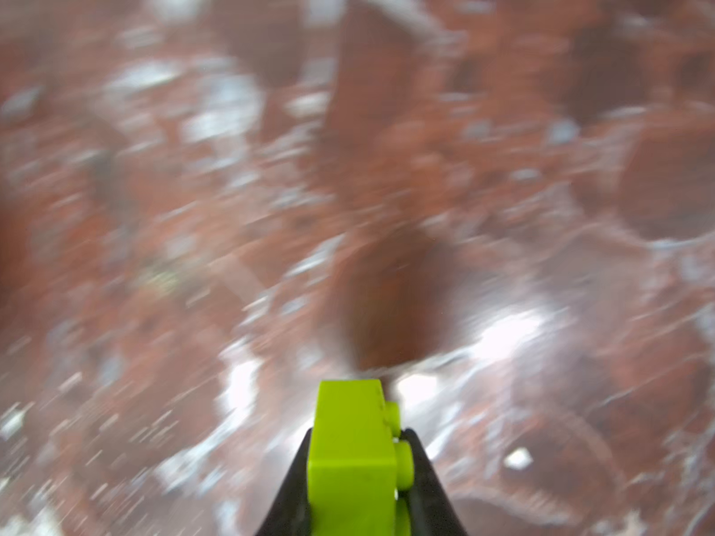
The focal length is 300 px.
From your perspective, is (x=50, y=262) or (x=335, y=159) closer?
(x=335, y=159)

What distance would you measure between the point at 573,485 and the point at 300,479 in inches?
4.32

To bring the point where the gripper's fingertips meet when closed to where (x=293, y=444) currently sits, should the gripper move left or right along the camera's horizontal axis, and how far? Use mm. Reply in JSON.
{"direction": "left", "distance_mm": 26}

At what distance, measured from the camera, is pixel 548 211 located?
3.62 inches

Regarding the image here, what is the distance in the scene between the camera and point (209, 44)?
94mm

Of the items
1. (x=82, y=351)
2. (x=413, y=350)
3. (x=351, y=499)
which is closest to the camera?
(x=351, y=499)

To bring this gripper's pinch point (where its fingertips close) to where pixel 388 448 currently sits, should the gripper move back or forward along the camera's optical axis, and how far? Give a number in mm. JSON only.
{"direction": "back", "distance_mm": 25}

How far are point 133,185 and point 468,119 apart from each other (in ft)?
0.382

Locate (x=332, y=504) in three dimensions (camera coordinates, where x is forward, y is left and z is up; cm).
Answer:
(6.6, 0.5, -4.9)

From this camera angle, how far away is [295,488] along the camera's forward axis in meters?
0.068

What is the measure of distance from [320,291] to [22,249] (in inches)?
4.96

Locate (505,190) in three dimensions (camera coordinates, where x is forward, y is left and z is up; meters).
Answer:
(0.093, -0.045, 0.022)

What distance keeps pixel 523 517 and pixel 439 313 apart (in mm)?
90

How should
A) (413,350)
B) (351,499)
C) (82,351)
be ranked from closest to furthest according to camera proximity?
(351,499) → (413,350) → (82,351)

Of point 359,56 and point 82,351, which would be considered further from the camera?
point 82,351

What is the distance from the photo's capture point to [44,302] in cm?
12.9

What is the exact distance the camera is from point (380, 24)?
0.086 meters

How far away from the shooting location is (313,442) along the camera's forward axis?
7.2 centimetres

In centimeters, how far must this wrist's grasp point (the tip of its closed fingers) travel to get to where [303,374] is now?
3.4

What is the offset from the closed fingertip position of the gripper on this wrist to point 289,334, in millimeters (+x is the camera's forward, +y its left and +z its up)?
(22, 25, 27)

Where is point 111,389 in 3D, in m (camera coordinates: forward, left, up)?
(0.136, 0.111, -0.052)

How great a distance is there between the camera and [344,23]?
8.8 cm

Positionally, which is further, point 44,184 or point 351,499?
point 44,184

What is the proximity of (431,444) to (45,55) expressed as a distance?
190mm

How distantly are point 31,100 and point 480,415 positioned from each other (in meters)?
0.194

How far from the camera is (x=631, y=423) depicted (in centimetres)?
10.5

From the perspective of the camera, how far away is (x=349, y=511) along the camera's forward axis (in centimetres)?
6.7
